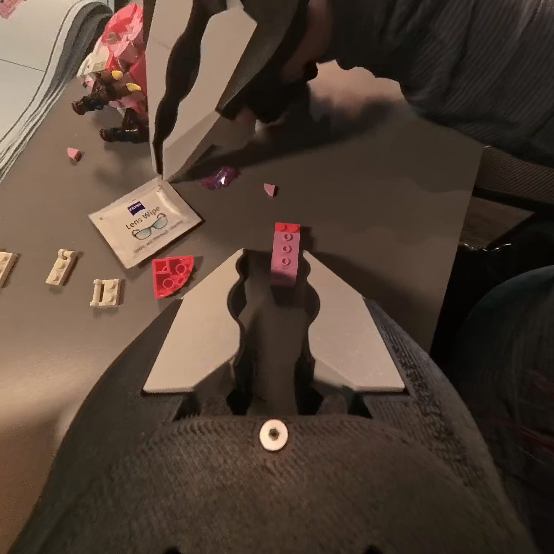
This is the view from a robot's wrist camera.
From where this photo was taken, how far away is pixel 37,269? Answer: 145 mm
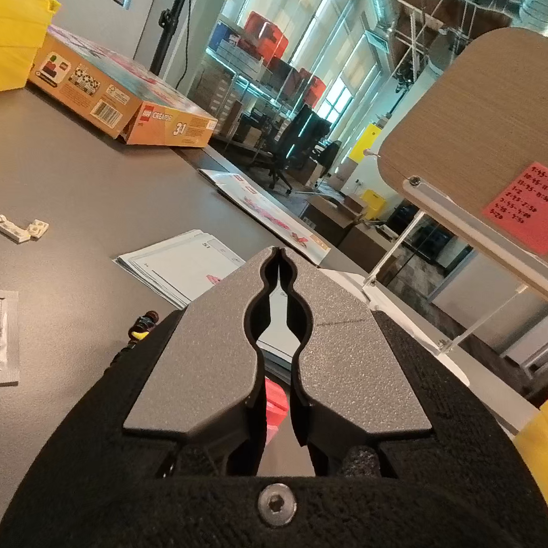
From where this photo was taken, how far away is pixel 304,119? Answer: 3721 mm
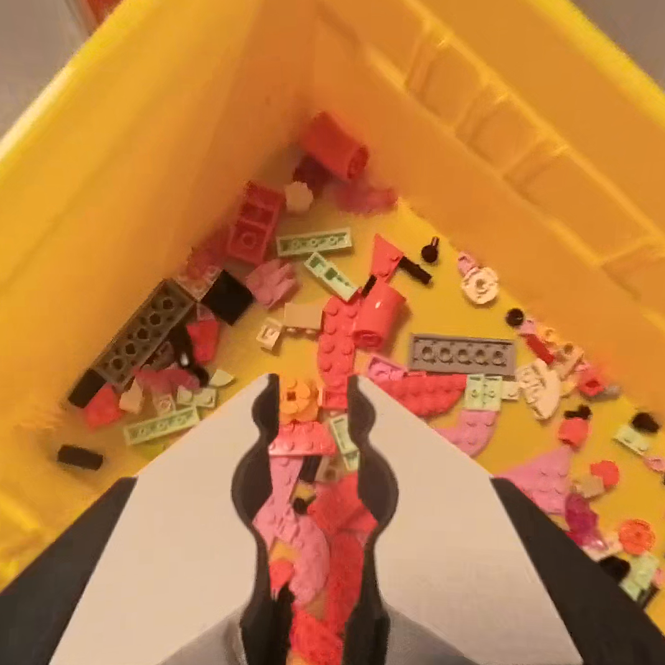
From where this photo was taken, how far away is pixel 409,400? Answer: 211 mm
